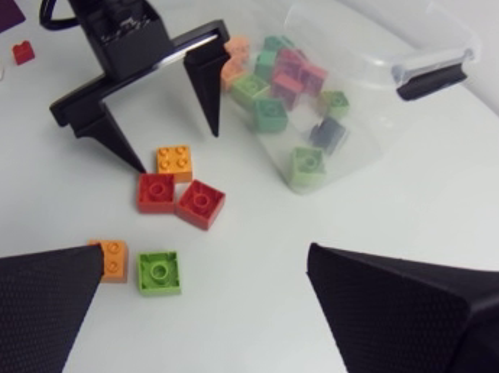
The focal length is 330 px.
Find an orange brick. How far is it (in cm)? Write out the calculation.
Location: (172, 156)
Opposite edges: (172, 146), (176, 182)
Apparent span = √((176 − 172)² + (182 − 146)²) = 36 px
Physical span ≈ 3.6 cm
Depth = focal length × physical span ÷ apparent span = 330 × 3.6 ÷ 36 = 33.0 cm
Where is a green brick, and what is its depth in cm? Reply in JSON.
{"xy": [159, 281], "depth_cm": 24.0}
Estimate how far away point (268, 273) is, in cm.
26.5
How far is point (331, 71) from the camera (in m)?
0.181
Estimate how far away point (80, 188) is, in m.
0.308
